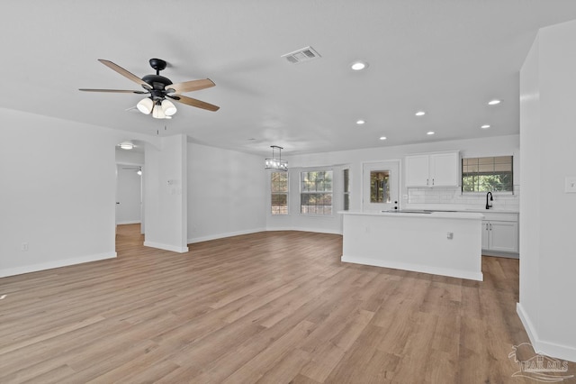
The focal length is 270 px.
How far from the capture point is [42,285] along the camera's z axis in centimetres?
383

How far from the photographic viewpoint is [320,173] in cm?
905

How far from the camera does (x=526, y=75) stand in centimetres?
264

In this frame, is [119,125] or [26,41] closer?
[26,41]

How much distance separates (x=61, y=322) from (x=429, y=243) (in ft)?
15.8

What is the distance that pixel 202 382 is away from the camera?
183 centimetres

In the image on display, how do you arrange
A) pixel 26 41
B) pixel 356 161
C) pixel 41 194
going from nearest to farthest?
pixel 26 41
pixel 41 194
pixel 356 161

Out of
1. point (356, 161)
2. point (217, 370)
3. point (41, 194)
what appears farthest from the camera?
point (356, 161)

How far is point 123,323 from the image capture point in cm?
270

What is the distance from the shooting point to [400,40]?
2311 millimetres

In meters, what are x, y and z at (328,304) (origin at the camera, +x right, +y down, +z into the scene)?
(0.47, 1.28, 3.13)

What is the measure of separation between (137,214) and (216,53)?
10773mm

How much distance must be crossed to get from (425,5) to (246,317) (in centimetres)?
305

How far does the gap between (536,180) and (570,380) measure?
56.8 inches

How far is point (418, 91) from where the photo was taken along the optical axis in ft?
11.5

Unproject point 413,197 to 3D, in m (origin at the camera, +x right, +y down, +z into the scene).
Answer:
(3.17, 0.15, 6.92)

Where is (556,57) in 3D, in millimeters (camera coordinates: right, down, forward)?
(2084, -1044, 2127)

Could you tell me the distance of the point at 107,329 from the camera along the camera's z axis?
2572 millimetres

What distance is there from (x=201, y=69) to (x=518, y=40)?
9.49 ft

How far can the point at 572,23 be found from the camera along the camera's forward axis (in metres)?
2.07

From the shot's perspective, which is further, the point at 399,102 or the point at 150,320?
the point at 399,102

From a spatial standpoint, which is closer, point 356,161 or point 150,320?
point 150,320

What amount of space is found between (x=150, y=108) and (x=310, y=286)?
2898 mm
